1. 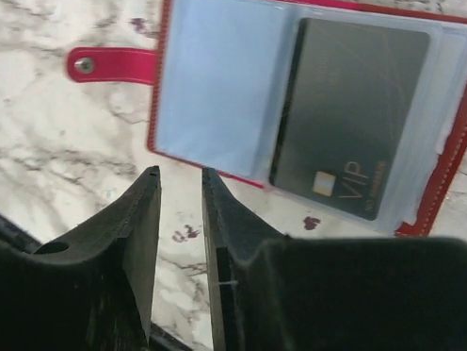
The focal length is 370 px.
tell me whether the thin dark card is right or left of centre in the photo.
right
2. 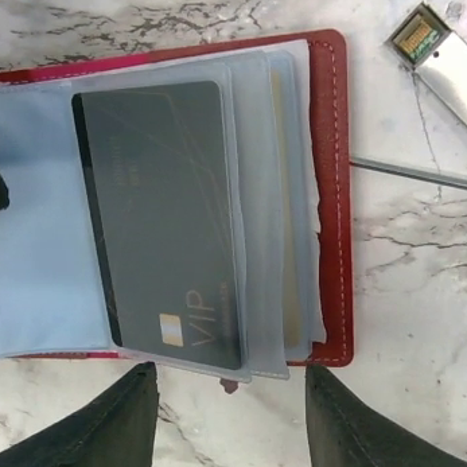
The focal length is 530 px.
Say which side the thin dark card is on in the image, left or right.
left
